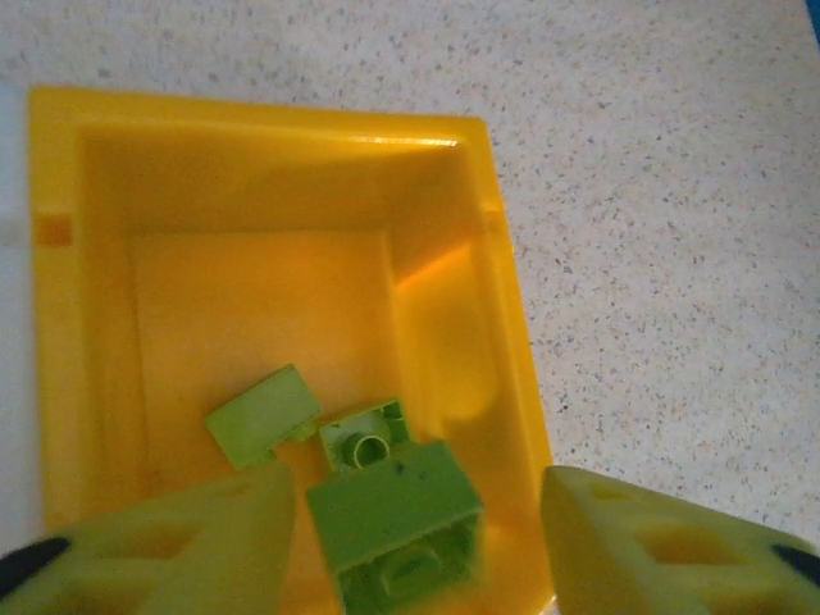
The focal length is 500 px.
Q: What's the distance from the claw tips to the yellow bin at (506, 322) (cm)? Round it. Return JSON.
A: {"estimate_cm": 7}
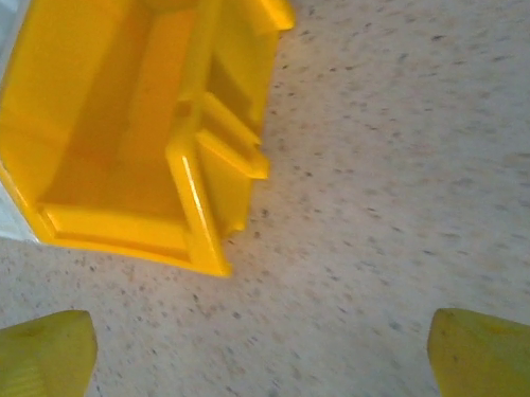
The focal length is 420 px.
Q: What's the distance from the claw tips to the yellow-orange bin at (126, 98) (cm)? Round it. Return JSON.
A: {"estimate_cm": 21}
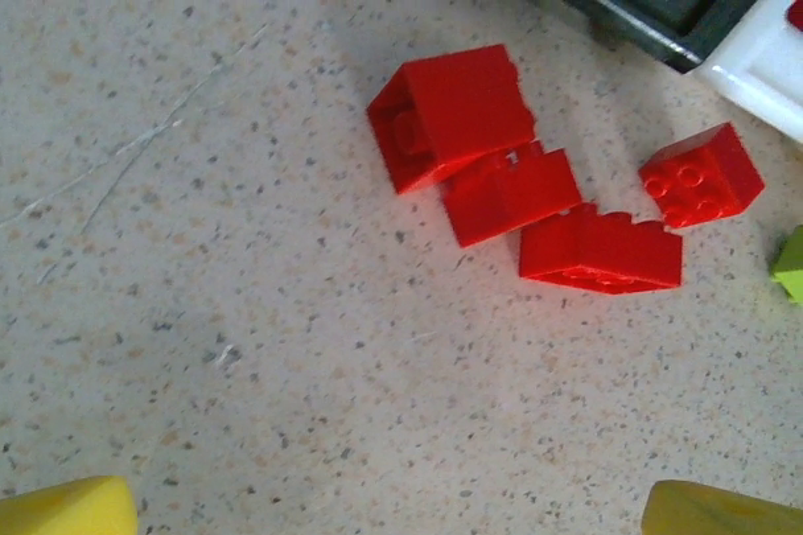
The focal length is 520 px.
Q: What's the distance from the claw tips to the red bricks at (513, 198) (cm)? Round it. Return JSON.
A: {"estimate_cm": 10}
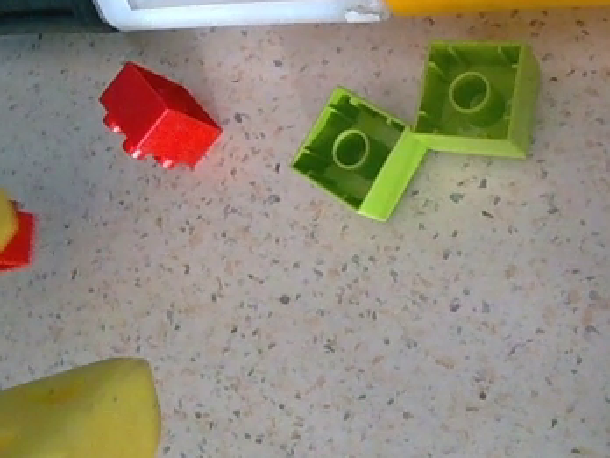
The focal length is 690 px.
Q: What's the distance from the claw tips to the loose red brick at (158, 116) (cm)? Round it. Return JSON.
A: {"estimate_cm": 18}
